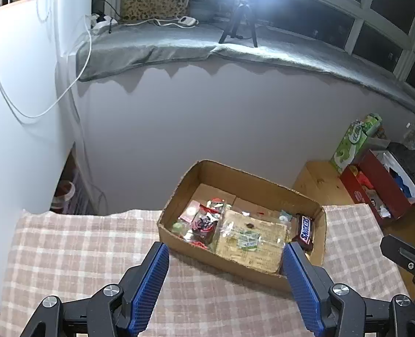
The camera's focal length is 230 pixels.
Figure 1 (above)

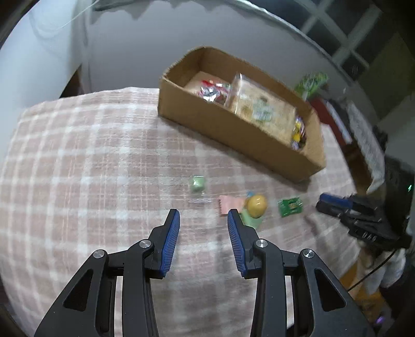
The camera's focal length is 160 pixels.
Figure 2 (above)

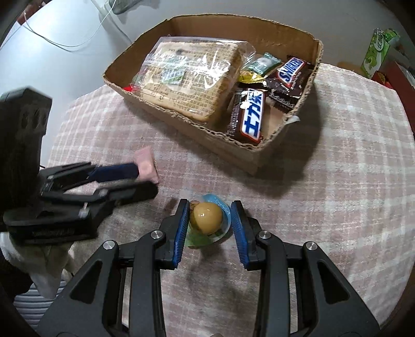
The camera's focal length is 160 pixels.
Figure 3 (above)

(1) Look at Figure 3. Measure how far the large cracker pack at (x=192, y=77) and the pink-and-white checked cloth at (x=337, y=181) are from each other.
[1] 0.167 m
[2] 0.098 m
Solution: 1
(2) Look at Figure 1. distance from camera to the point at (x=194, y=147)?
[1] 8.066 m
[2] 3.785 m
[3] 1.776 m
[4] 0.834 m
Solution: 4
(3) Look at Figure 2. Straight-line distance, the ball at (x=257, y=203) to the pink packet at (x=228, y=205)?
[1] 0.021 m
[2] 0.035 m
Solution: 2
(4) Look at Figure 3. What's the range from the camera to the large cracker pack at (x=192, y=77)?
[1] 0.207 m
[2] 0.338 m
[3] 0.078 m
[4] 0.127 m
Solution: 4
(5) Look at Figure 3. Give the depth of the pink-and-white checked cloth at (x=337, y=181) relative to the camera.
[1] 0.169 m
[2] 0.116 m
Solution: 2
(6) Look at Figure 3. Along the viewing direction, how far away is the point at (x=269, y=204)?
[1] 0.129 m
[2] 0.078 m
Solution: 1
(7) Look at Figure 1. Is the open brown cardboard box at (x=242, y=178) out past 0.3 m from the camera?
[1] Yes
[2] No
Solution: 1
